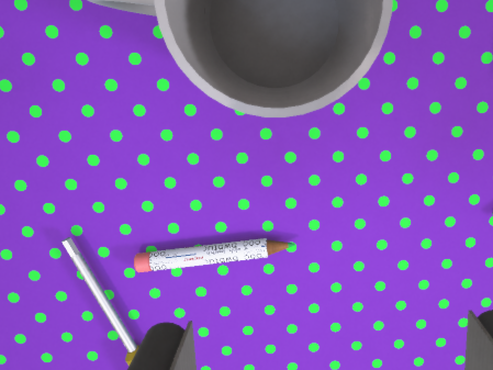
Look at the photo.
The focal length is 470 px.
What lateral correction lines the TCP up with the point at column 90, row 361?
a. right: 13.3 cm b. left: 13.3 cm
b. left: 13.3 cm
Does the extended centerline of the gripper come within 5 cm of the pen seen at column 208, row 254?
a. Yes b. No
b. No
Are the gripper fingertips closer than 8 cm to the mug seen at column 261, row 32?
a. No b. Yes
a. No
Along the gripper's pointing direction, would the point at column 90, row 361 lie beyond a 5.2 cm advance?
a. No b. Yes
b. Yes
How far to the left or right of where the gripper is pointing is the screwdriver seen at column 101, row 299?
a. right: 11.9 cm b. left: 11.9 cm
b. left: 11.9 cm
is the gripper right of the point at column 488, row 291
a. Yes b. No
b. No
